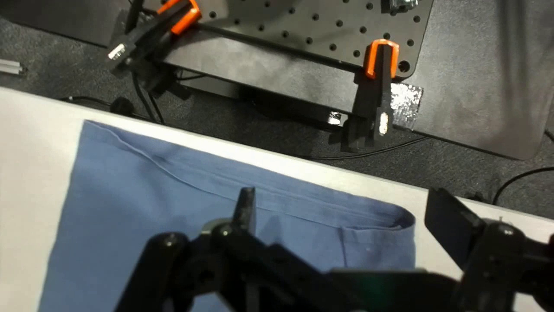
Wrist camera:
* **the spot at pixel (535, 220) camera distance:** 349 mm
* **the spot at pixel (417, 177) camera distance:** 1140 mm
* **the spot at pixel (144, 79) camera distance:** 386 mm
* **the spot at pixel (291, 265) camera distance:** 89 mm
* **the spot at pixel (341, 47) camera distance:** 338 mm
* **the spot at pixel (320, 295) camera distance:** 76 mm
